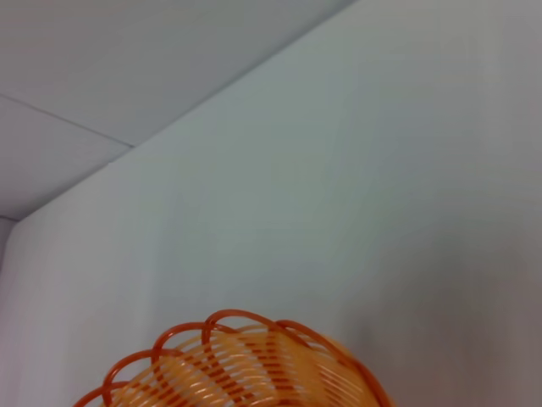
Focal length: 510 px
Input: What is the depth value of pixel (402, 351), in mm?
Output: 267
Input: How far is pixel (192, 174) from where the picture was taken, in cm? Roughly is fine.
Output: 47
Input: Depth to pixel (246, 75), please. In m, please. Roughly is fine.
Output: 0.45
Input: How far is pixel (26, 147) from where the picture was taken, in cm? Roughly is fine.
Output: 57
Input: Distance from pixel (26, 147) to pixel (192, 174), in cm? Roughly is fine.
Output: 23
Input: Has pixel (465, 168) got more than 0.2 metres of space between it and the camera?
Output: Yes.
